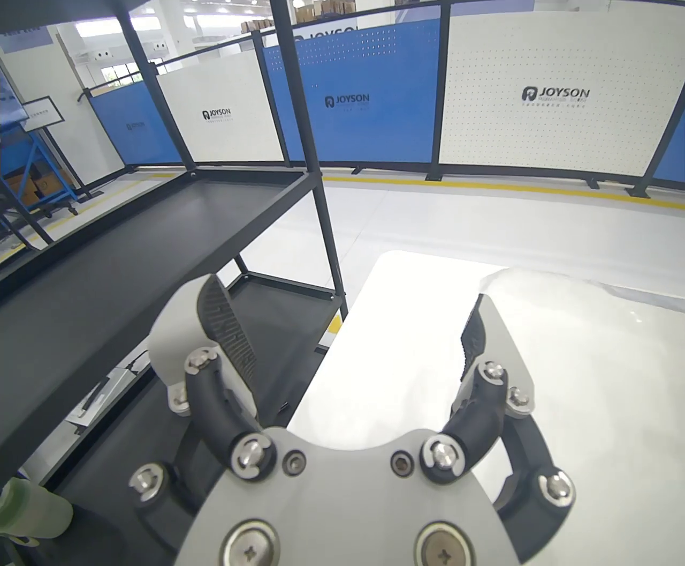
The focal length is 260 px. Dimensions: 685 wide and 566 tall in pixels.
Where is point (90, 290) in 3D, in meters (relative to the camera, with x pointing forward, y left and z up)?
(0.329, 0.354, -0.010)

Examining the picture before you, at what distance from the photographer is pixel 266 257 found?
164.0 centimetres

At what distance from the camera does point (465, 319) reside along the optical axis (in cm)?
33.7

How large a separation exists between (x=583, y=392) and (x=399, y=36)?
2.311m

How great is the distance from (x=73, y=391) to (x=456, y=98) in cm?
237.8

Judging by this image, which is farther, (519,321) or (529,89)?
(529,89)

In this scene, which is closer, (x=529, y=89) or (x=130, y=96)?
(x=529, y=89)

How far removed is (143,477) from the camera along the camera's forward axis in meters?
0.061

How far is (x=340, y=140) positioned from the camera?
2.337 m

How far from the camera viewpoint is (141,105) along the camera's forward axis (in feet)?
9.021

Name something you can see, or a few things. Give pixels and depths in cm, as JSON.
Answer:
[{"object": "black rack", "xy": [160, 230], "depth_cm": 43.1}]

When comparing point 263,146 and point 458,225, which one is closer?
point 458,225

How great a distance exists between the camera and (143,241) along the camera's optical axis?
41.0 centimetres

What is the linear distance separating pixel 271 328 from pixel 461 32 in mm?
2156

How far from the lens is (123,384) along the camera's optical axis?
1002 millimetres

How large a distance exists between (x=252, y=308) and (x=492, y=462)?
0.673m

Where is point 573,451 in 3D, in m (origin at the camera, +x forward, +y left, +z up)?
(0.214, -0.204, -0.154)

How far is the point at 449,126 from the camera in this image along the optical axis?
194.0cm
